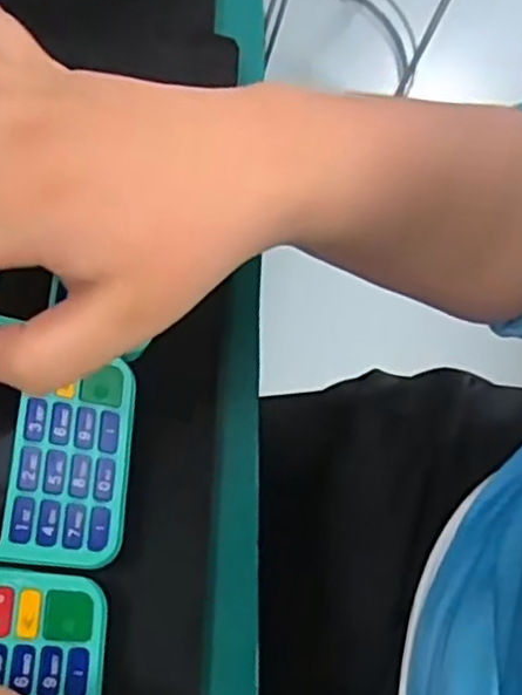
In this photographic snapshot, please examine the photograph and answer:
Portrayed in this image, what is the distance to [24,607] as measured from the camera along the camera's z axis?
22.4 cm

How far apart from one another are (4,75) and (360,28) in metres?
1.48

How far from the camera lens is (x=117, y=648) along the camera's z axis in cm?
25.0

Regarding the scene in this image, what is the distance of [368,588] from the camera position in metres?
0.41

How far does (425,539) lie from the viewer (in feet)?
1.39

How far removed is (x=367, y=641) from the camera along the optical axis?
39.6 cm

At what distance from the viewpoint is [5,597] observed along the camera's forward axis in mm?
221

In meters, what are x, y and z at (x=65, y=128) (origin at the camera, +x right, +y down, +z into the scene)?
(-0.054, -0.060, 0.204)

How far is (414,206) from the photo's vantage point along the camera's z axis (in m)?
0.26

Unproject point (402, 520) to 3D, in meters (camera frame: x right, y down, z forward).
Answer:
(0.075, 0.094, 0.429)

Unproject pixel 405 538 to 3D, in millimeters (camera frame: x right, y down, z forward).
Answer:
(75, 102, 424)

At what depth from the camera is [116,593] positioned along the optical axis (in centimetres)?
25.6

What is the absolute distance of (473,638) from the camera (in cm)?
35.7

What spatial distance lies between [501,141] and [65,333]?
19.1cm

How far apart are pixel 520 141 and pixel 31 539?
23.4cm
